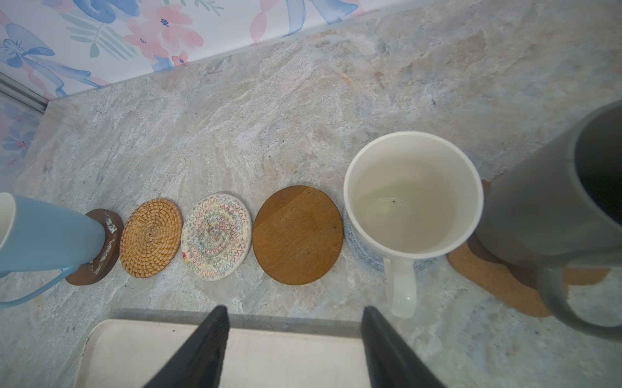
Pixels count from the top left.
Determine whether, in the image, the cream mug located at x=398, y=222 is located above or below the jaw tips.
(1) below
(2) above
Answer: 2
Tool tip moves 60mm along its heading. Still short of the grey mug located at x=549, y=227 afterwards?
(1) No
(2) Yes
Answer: 1
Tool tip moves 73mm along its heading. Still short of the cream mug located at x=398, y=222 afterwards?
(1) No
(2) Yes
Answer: 2
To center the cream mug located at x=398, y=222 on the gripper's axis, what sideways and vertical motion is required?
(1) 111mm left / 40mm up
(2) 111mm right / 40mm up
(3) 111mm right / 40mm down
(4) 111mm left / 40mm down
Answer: 3
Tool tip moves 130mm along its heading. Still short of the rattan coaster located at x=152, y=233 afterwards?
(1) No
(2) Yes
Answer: 2
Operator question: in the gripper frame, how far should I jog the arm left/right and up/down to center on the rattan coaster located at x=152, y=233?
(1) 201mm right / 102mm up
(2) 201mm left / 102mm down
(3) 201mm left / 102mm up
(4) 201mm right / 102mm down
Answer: 2
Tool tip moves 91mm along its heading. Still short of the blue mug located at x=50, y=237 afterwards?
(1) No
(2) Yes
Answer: 2
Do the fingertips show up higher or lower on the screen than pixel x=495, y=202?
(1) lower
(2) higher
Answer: 1
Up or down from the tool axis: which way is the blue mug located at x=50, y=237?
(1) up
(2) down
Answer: 2
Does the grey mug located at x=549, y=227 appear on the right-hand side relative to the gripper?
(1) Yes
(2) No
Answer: 1
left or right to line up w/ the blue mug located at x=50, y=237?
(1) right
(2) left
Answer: 2
